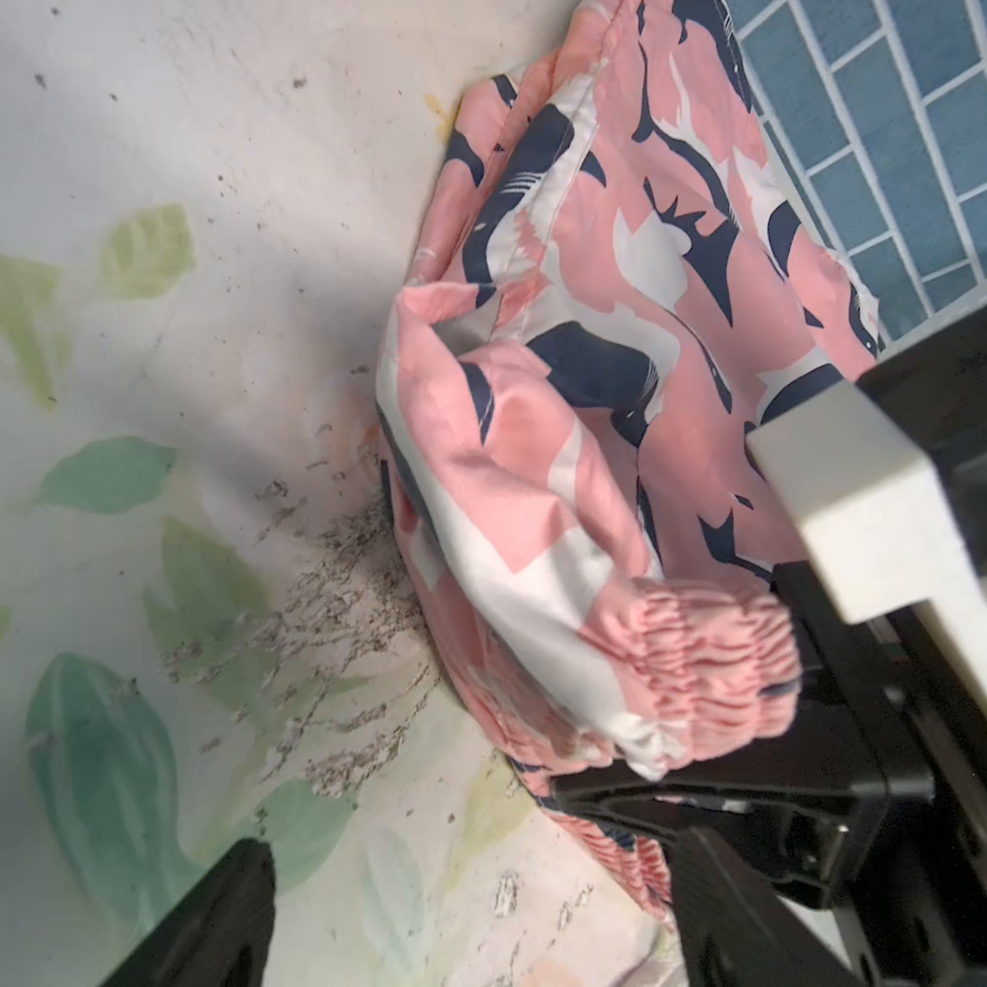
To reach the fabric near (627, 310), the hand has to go right.
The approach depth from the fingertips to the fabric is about 17.0 cm.
